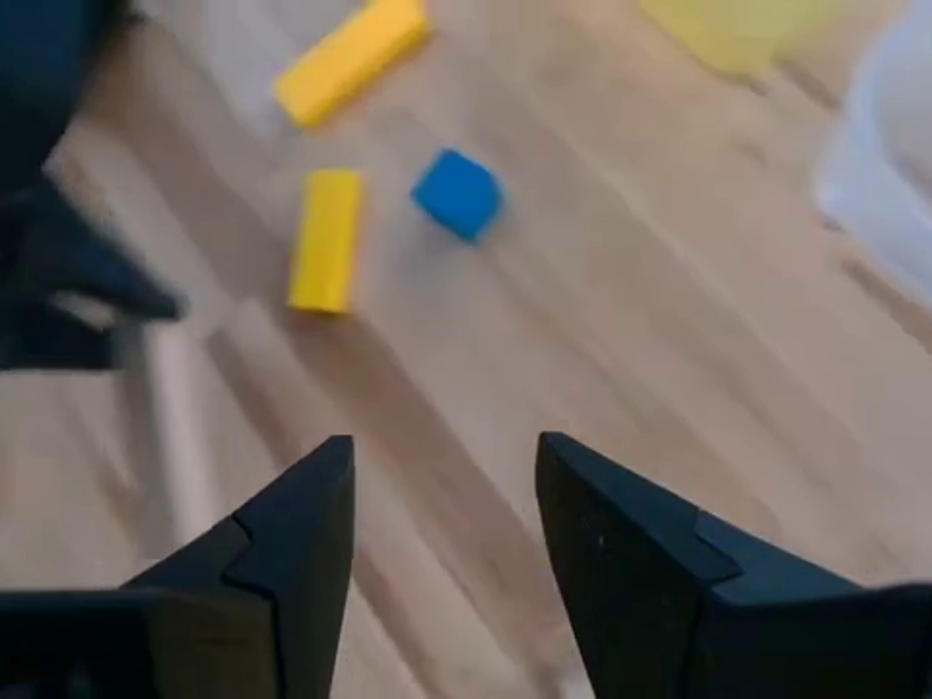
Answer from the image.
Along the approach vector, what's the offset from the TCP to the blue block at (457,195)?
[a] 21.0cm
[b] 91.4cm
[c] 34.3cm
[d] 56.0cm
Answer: [a]
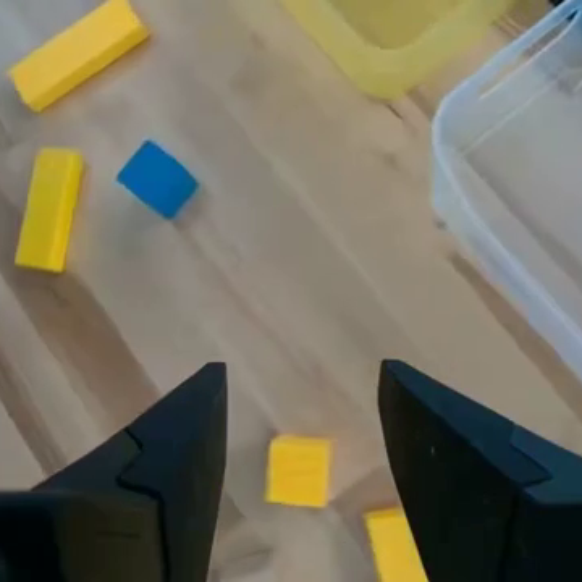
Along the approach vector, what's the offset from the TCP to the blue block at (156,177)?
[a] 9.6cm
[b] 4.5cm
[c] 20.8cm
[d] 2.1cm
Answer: [c]
